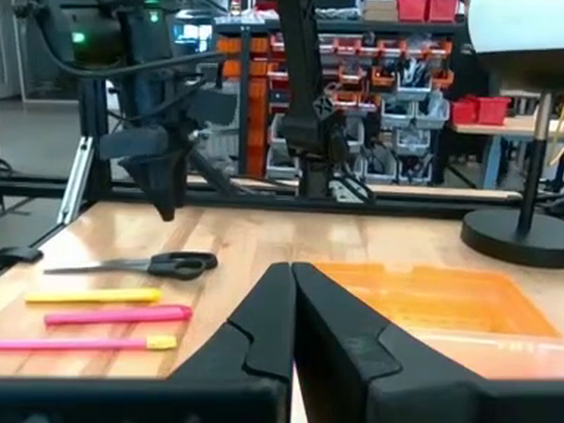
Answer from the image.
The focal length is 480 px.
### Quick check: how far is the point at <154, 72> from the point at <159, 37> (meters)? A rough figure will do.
approx 0.04 m

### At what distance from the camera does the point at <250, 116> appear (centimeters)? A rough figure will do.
About 256 cm.

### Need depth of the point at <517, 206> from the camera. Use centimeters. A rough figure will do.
About 79 cm from the camera.

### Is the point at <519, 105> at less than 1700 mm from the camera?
no

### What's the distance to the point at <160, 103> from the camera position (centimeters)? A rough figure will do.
It's 44 cm away.

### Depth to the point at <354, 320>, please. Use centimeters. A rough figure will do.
Roughly 8 cm.

